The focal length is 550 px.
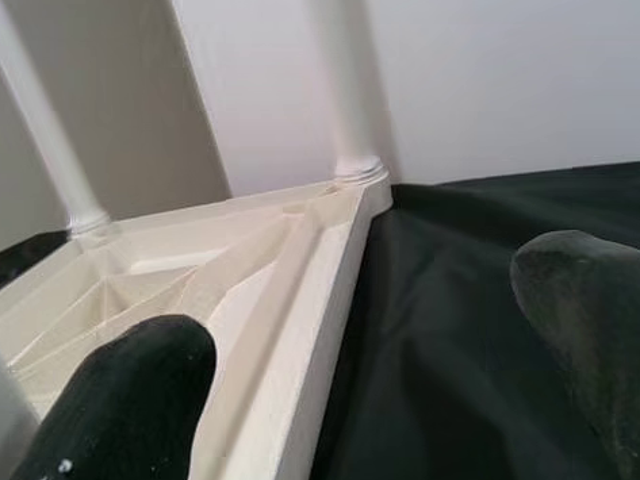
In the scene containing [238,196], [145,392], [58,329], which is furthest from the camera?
[238,196]

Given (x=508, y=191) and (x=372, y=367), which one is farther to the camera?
(x=508, y=191)

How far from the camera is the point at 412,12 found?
0.538m

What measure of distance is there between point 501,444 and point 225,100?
0.504m

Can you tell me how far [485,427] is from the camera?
10.74 inches

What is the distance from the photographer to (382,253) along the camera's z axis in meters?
0.488

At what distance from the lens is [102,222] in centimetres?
69.5

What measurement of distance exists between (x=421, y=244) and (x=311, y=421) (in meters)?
0.225

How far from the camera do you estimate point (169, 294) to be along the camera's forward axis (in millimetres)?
465

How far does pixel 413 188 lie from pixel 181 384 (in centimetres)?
51.4

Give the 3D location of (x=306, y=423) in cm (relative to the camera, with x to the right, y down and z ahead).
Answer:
(-0.7, 10.0, 29.3)

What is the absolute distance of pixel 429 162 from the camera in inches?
22.83

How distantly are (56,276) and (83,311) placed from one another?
127mm

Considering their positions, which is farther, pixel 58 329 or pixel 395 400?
pixel 58 329

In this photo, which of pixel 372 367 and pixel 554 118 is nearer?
pixel 372 367

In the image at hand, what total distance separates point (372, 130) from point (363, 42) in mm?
87

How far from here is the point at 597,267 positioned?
0.079 metres

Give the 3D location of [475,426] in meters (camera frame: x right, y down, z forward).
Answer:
(0.079, 0.095, 0.276)

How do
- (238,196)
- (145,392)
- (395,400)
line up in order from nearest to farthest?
(145,392)
(395,400)
(238,196)

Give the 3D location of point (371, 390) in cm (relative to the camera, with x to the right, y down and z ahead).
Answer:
(3.1, 9.0, 32.7)

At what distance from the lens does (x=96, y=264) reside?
600mm

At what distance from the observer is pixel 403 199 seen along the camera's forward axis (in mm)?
576

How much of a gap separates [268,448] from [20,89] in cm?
54.4
